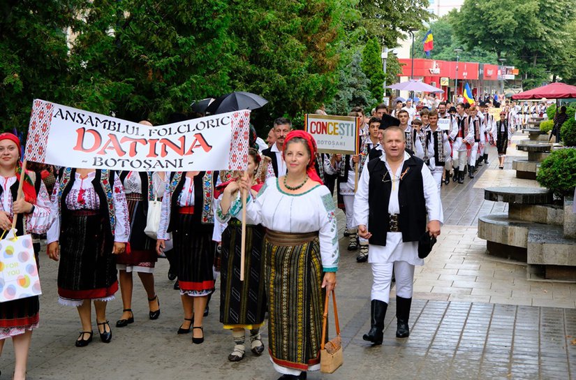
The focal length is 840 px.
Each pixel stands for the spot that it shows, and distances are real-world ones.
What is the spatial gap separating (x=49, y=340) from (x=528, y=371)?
418 cm

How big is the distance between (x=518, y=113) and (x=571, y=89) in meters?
32.3

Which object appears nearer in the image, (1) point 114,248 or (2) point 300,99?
(1) point 114,248

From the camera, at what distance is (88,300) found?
7293 millimetres

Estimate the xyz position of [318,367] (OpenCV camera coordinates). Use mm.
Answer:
(226, 1306, 6145)

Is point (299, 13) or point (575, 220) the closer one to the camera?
point (575, 220)

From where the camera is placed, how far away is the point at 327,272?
6.08 metres

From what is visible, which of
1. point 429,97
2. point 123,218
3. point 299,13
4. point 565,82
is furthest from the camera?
point 565,82

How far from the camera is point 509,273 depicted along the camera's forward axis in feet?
34.1

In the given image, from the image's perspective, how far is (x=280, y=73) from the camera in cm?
1872

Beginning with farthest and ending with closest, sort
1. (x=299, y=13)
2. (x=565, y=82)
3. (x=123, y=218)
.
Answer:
1. (x=565, y=82)
2. (x=299, y=13)
3. (x=123, y=218)

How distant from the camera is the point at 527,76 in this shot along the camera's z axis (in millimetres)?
79625

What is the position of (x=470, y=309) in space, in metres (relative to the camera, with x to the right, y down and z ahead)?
(1.88, 1.23, 8.59)

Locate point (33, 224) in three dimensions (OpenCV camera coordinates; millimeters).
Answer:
(-1954, 265, 6410)

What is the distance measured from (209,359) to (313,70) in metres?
15.0

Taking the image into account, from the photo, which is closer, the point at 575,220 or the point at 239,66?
the point at 575,220

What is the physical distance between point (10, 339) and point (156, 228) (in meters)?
1.66

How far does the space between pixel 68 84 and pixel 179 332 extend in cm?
450

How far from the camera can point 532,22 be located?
72688mm

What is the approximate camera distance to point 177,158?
6.59 metres

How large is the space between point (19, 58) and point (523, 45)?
70080mm

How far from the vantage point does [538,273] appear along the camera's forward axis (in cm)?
1019

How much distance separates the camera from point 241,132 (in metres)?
6.67
